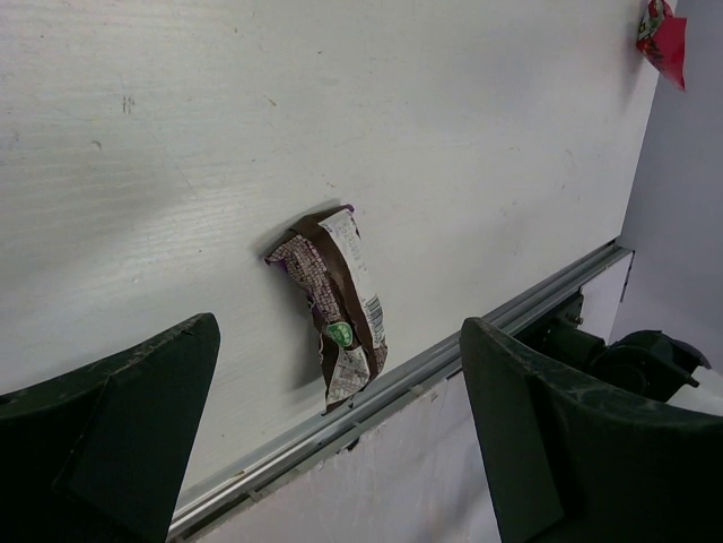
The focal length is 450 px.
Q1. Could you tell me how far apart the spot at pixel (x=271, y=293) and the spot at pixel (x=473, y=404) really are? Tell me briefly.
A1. Approximately 14.2 cm.

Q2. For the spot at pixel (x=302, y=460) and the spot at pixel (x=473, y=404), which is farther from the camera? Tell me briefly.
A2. I'd go with the spot at pixel (x=302, y=460).

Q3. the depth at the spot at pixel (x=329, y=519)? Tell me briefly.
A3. I'd say 35.2 cm.

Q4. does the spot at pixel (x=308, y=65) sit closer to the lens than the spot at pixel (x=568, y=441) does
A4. no

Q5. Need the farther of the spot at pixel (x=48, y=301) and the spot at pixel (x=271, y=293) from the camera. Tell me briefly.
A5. The spot at pixel (x=271, y=293), I'd say.

